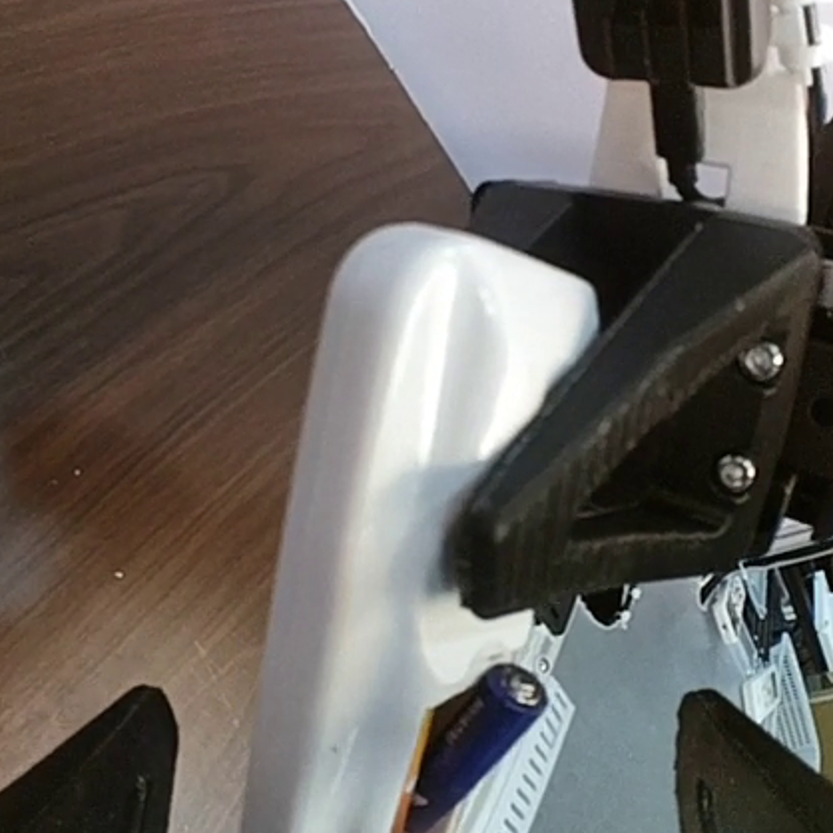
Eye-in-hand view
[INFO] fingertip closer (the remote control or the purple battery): purple battery
